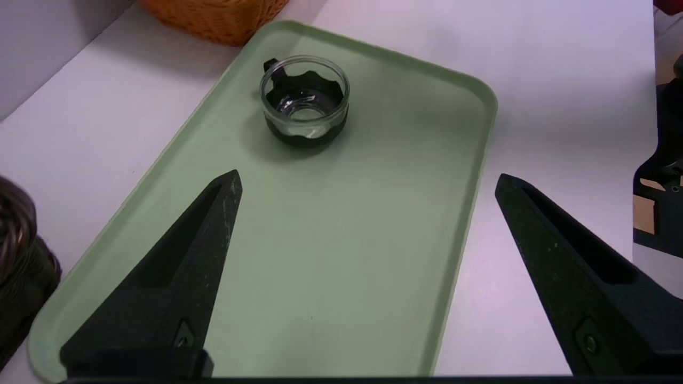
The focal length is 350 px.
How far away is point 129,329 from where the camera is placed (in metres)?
0.06

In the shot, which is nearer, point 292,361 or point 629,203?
point 292,361

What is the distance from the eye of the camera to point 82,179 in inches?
11.75

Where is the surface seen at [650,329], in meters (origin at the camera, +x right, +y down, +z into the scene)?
(0.058, 0.026, 0.064)

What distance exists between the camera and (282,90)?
12.48 inches

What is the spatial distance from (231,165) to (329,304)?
14.9 centimetres

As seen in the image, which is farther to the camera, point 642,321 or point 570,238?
point 570,238

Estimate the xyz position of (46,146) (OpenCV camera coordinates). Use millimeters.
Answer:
(-270, -44, 312)

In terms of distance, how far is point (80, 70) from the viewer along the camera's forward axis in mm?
356

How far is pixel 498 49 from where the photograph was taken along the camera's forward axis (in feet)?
1.31

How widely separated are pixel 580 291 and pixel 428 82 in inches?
12.80

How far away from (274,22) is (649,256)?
0.51 meters

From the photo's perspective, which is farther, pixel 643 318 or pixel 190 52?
pixel 190 52

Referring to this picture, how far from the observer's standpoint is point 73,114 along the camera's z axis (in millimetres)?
330

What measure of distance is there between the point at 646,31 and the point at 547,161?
0.27 metres

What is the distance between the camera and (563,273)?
85mm

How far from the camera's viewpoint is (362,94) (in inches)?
14.00

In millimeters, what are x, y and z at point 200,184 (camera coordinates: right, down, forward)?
(-122, -9, 298)

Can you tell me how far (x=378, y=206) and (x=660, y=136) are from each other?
0.37 metres

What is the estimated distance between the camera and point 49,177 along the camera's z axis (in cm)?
29.8

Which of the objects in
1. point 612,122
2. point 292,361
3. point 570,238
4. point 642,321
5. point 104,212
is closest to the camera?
point 642,321

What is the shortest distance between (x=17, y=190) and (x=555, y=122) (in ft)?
1.43

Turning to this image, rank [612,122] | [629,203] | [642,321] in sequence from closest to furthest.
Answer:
[642,321], [629,203], [612,122]
